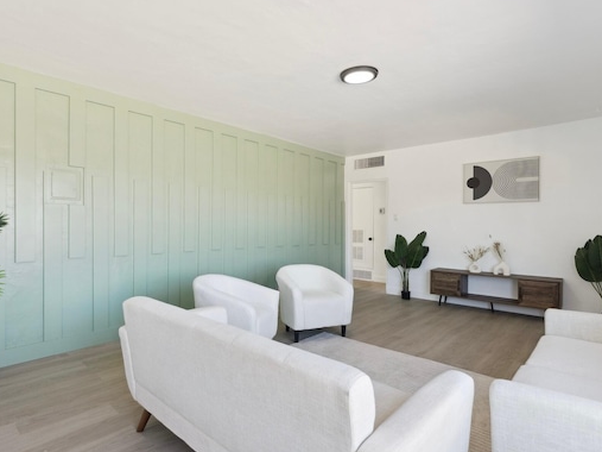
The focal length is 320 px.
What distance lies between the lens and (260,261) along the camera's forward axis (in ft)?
16.2

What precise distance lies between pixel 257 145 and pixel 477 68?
2907mm

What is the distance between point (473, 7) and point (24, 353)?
4.42 m

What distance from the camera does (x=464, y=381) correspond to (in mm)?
1428

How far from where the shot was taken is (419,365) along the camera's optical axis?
3.11 meters

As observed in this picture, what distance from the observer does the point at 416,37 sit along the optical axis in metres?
2.47

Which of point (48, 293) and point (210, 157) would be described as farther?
point (210, 157)

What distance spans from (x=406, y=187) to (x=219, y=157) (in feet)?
11.4

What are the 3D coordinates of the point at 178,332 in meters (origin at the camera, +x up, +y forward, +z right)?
(-0.50, 1.49, -0.58)

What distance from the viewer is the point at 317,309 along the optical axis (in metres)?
3.52

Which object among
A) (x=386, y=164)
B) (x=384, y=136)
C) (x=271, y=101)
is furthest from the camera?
(x=386, y=164)

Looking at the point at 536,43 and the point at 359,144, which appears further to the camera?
the point at 359,144

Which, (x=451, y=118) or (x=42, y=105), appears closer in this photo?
(x=42, y=105)

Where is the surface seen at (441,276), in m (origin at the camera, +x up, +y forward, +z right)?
(-0.80, 5.43, 2.20)

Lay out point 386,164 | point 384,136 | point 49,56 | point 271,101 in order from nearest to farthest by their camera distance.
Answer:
point 49,56, point 271,101, point 384,136, point 386,164

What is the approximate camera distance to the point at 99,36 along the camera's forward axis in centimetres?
226

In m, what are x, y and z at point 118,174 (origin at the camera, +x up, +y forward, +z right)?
(0.56, 3.30, -1.97)

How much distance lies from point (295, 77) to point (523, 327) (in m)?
4.17

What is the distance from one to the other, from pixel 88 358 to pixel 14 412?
86 centimetres

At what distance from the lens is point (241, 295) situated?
344 cm

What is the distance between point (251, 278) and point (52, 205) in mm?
2693

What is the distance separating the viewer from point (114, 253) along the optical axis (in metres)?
3.27

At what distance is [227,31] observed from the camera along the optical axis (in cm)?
229
